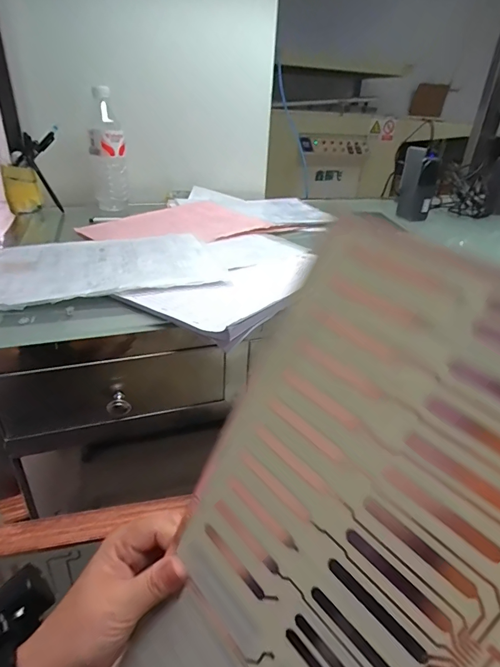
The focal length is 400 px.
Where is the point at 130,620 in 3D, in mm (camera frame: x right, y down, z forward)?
(-76, 184, 257)

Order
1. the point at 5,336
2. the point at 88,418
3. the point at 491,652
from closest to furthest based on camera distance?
the point at 491,652, the point at 5,336, the point at 88,418

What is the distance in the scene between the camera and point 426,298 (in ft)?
0.770

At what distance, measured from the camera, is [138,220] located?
76.6cm

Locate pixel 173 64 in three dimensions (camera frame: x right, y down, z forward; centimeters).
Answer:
(-17.5, -61.3, 91.7)

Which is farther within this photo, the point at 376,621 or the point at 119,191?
the point at 119,191

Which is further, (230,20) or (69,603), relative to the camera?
(230,20)

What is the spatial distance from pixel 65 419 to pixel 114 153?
59.2 cm

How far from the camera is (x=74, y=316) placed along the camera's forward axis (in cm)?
43.8

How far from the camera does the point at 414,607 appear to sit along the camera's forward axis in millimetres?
176

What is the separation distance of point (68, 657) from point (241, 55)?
1202 mm

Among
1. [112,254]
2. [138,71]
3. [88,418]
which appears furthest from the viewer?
[138,71]

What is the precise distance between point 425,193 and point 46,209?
0.802 metres

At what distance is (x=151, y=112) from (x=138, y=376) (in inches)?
26.44

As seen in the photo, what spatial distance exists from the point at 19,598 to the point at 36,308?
272 millimetres

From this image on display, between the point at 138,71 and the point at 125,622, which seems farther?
the point at 138,71

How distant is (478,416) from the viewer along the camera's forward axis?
21.3 cm

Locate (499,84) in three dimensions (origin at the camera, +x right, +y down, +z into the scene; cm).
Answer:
(67.1, -66.9, 108.3)

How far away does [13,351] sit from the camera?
393mm

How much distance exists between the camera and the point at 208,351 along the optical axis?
0.476 metres

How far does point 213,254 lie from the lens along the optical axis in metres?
0.601

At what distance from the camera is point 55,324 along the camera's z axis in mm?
419

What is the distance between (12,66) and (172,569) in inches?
39.75
